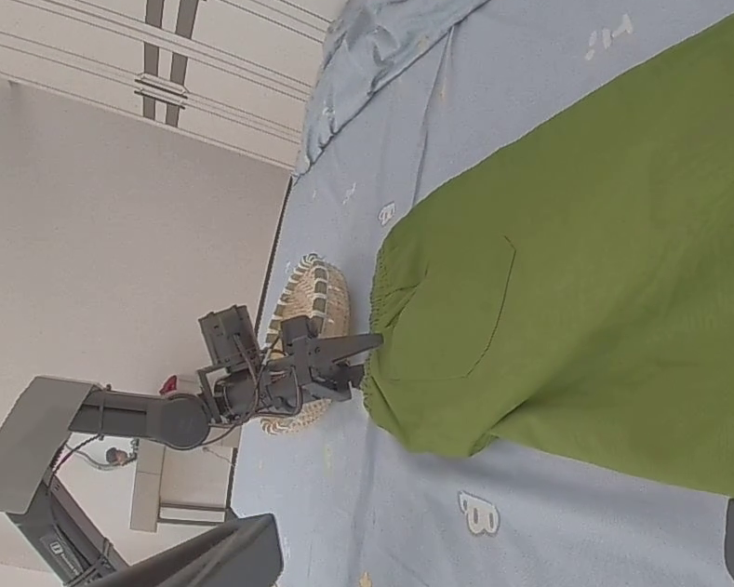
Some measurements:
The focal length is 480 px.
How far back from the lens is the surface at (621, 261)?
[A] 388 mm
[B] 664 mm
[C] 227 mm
C
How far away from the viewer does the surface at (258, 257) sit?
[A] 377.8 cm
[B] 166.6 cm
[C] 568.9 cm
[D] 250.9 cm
A
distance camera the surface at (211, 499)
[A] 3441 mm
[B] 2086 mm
A
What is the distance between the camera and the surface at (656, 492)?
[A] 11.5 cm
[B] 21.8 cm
B
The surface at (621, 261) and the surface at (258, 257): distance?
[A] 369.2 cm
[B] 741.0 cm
A
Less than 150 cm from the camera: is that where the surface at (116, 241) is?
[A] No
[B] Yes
A
